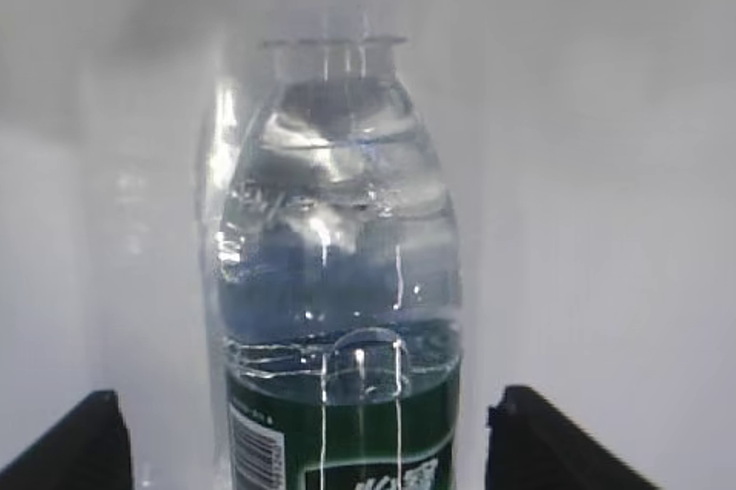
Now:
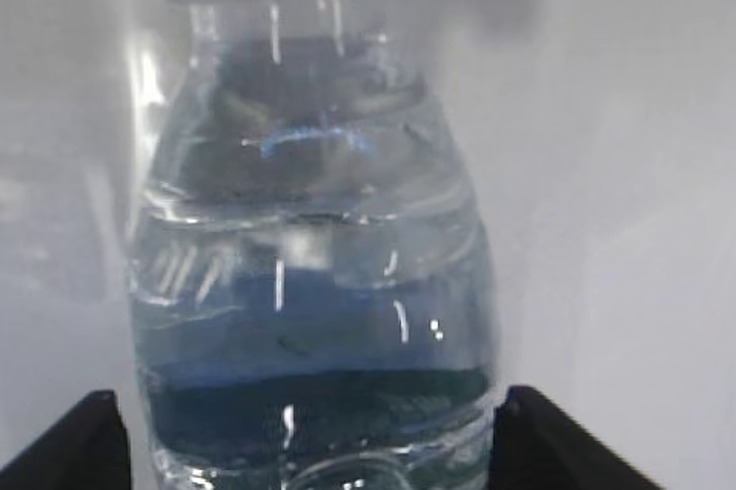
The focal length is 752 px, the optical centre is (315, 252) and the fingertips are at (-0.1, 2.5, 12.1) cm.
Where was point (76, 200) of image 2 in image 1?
[173, 190]
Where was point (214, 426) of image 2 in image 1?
[273, 316]
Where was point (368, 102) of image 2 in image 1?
[380, 121]
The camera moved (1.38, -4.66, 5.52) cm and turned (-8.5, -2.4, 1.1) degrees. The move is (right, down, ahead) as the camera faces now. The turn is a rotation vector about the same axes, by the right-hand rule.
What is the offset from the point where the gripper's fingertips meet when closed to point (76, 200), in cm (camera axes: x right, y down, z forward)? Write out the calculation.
Match in image 1: (173, 190)
Lens distortion: small
With the camera's turn undone = (173, 190) rotated by (8.5, 2.4, -1.1) degrees = (200, 79)
Parallax in x = 200 − 76 = 124 px
Pixels from centre = 200 − 315 = -115 px
Depth = (focal length × move right − pixels from centre × move ahead) / parallax = (752 × 1.38 − (-115) × 5.52) / 124 = (1037.76 − (-634.8)) / 124 = 1672.56 / 124 = 13.5 cm
Right of the camera = (x − centre x) × depth / focal length = (76 − 315) × 13.5 / 752 = -4.3 cm
Down from the camera = (y − centre y) × depth / focal length = (200 − 252) × 13.5 / 752 = -0.9 cm
Offset = (right, down, depth) − fingertips = (-4.3, -0.9, 13.5) − (-0.1, 2.5, 12.1) = (-4.2, -3.4, 1.4) cm
Would the fingertips close on that exact spot? no
